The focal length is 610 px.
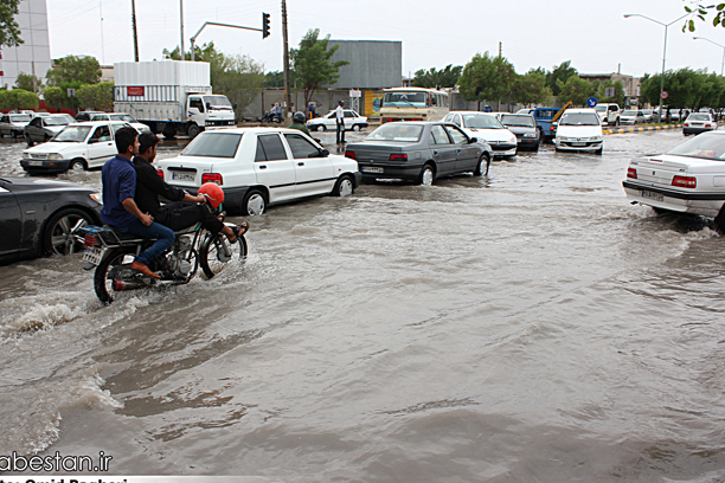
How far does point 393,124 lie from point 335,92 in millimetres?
44576

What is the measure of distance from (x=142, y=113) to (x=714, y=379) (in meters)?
33.1

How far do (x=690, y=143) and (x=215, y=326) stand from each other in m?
9.38

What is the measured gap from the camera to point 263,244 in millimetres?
8634

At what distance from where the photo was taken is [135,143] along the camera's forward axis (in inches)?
225

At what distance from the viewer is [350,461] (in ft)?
11.3

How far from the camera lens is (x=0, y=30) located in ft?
93.5

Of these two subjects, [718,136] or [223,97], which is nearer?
[718,136]

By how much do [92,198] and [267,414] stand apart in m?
5.14

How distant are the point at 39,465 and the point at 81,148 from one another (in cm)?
1654

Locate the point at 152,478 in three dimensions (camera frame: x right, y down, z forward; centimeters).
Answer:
(-111, 125, 322)

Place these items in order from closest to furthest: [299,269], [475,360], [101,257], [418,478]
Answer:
[418,478] < [475,360] < [101,257] < [299,269]

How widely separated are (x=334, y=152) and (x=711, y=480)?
22.0 meters

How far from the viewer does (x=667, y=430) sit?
3884 mm

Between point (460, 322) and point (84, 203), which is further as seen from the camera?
point (84, 203)

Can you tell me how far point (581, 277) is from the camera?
7188 mm

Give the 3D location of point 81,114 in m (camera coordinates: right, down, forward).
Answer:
(-15.37, -6.96, 33.30)

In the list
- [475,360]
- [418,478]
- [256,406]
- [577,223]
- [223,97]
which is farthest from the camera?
[223,97]

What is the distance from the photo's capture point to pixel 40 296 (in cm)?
603

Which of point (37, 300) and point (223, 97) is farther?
point (223, 97)

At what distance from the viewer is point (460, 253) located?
8228 millimetres

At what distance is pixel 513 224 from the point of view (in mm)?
10349

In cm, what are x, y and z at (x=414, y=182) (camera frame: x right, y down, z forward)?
(123, -140, 1471)
